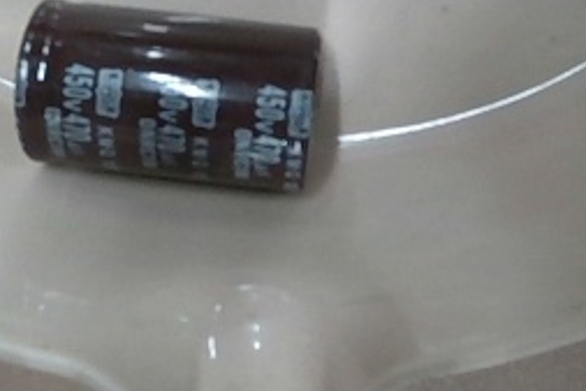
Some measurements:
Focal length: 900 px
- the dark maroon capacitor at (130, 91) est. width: 3 centimetres
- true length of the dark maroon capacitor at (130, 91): 5 centimetres
